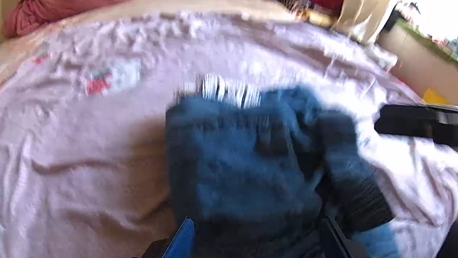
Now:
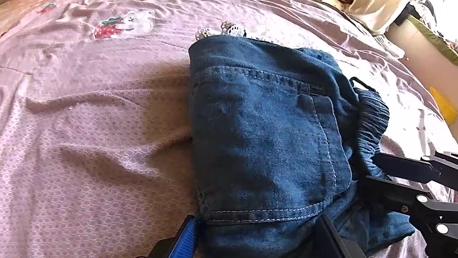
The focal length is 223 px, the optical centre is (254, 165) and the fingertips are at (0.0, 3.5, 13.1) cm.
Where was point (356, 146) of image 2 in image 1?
[326, 173]
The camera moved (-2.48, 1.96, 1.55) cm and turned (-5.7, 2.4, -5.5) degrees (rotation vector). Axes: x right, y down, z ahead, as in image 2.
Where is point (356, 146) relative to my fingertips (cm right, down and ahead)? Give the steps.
Match in image 1: (326, 173)
Lens distortion: too large to triangulate
Estimated depth ≈ 15.1 cm
Right of the camera ≈ 7.4 cm
Down from the camera ≈ -1.4 cm
Offset = (right, down, depth) − fingertips = (7.4, -1.4, 15.1) − (0.0, 3.5, 13.1) = (7.4, -4.9, 2.0) cm
Would closing now pinch that exact spot? no
